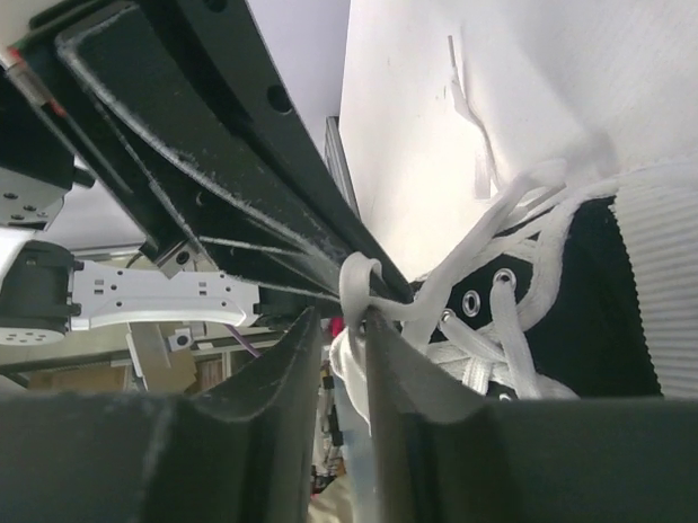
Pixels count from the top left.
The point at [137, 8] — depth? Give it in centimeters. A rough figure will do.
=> 11 cm
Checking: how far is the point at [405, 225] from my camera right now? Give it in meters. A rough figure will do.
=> 0.39 m
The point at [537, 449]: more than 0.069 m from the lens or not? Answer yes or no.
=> no
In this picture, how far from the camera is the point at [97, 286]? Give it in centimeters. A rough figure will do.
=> 45 cm
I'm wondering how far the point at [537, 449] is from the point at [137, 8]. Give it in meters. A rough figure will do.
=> 0.13 m
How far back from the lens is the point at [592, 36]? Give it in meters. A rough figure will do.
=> 0.16 m
